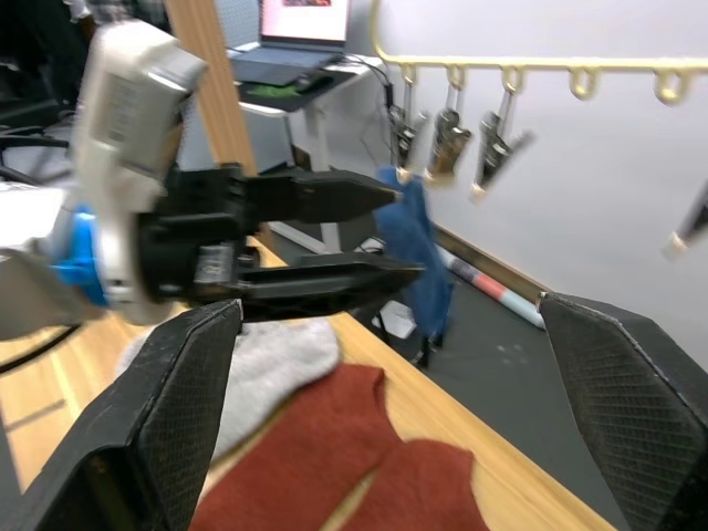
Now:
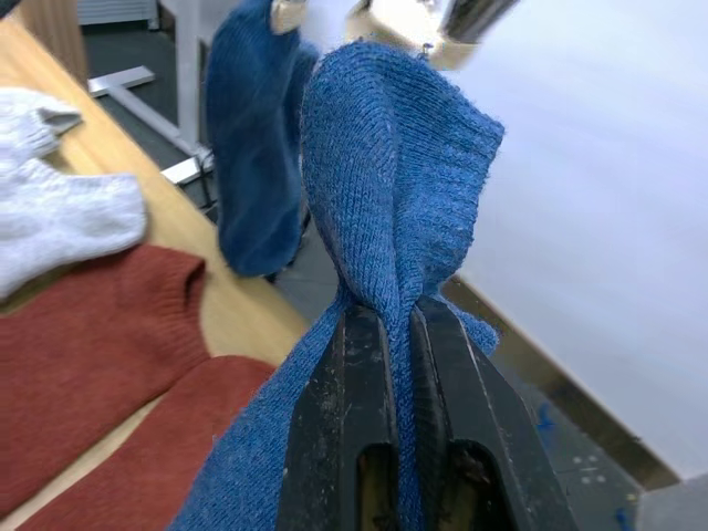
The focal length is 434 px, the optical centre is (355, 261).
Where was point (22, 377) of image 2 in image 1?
[290, 464]
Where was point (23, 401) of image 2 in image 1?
[294, 479]
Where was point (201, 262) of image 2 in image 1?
[381, 372]
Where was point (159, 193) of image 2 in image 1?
[343, 324]
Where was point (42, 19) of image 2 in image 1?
hidden
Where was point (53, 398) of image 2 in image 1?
[310, 476]
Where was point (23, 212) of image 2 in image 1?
[268, 355]
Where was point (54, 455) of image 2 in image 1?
[318, 513]
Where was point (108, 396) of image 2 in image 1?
[341, 473]
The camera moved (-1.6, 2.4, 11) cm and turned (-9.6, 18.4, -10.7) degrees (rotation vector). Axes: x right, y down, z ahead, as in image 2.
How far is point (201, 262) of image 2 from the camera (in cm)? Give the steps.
Match in image 1: (381, 372)
Lens distortion: small
Corrected for the turn = (381, 372) rotated by (9.6, -18.4, 10.7) degrees = (226, 289)
Shift in y = 289 − 262 = 27 px
Pixels from centre = 289 − 261 = 28 px
Depth = (focal length × move down − pixels from centre × move ahead) / shift = (434 × 2.4 − 28 × 11) / 27 = (1041.6 − 308) / 27 = 733.6 / 27 = 27.2 cm
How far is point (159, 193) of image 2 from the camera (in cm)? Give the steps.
Match in image 1: (343, 324)
Lens distortion: small
Corrected for the turn = (343, 324) rotated by (9.6, -18.4, 10.7) degrees = (193, 235)
Shift in y = 235 − 193 = 42 px
Pixels from centre = 235 − 261 = -26 px
Depth = (focal length × move down − pixels from centre × move ahead) / shift = (434 × 2.4 − (-26) × 11) / 42 = (1041.6 − (-286)) / 42 = 1327.6 / 42 = 31.6 cm
